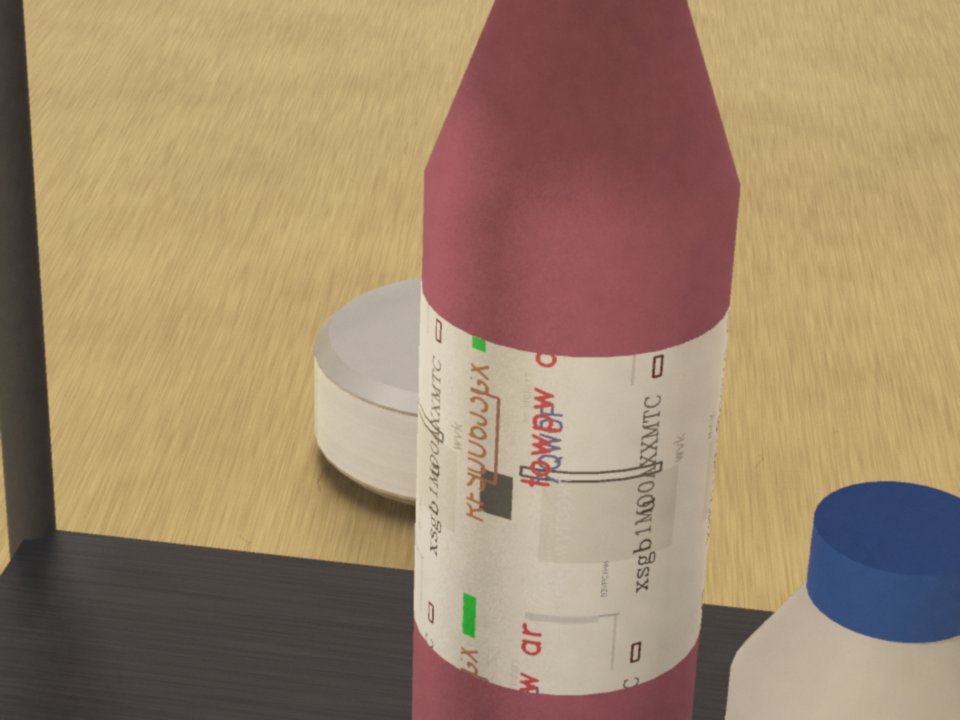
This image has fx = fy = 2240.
Operator: Which is further off, the spot at (538, 556) or the spot at (5, 666)?
Robot: the spot at (5, 666)
Operator: How far is the spot at (616, 470) from me, looking through this camera?
Robot: 42.1 cm
Operator: Where along the depth axis is the spot at (31, 520), counting from the camera?
Robot: 56.0 cm
Operator: Next: the spot at (886, 633) or the spot at (51, 498), which is closer to the camera?
Robot: the spot at (886, 633)
